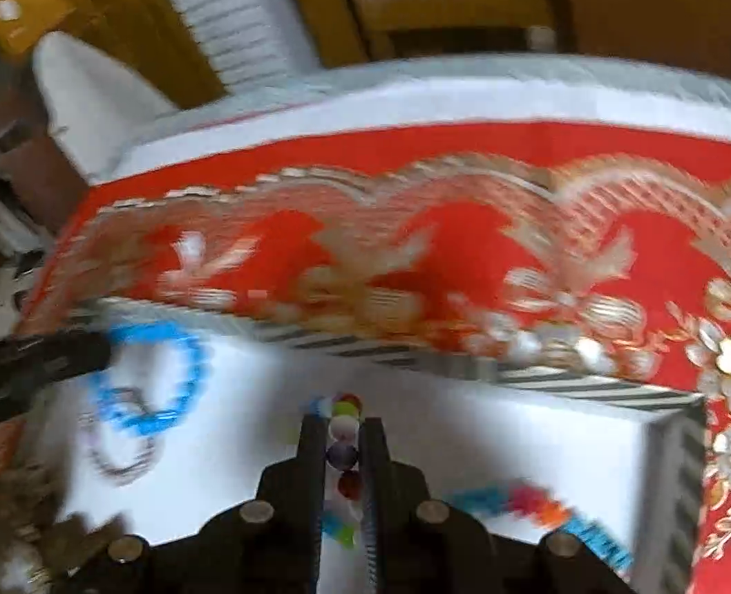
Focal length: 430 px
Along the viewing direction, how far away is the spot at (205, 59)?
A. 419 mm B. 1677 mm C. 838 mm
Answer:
C
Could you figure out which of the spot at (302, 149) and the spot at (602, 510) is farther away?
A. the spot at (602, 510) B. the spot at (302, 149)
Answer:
B
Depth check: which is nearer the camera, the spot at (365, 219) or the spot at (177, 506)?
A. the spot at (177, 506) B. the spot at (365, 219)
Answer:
A
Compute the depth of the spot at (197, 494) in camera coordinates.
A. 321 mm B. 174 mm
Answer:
B
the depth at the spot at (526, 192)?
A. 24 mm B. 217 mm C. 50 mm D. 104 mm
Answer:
B
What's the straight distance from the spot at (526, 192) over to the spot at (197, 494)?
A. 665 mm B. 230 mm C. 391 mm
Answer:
B
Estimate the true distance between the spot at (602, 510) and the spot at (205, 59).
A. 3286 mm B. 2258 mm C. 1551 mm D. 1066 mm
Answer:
D
